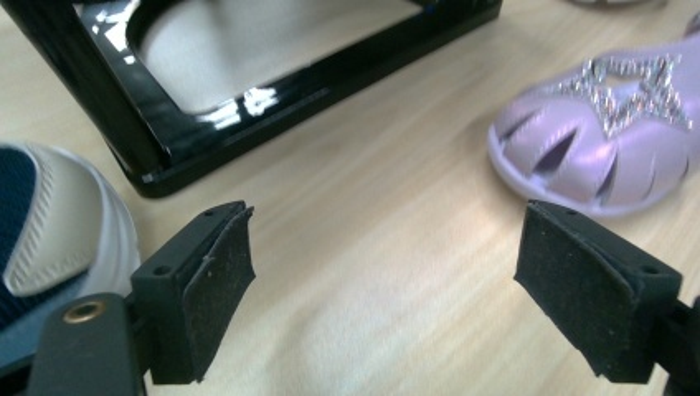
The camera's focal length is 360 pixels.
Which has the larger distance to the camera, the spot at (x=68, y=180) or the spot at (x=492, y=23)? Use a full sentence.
Comparing the spot at (x=68, y=180) with the spot at (x=492, y=23), the object at greater depth is the spot at (x=492, y=23).
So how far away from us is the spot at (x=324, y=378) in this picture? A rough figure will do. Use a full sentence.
The z-distance from the camera to the spot at (x=324, y=378) is 5 inches.
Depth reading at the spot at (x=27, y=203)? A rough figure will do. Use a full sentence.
The spot at (x=27, y=203) lies at roughly 4 inches from the camera.
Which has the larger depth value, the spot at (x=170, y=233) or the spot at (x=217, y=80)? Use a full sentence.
Checking the spot at (x=170, y=233) against the spot at (x=217, y=80), the farther from the camera turns out to be the spot at (x=217, y=80).
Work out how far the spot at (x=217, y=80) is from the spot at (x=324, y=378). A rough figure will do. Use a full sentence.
The distance separating the spot at (x=217, y=80) and the spot at (x=324, y=378) is roughly 7 inches.
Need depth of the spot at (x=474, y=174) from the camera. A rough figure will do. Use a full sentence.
Along the camera's viewing axis, the spot at (x=474, y=174) is 7 inches out.
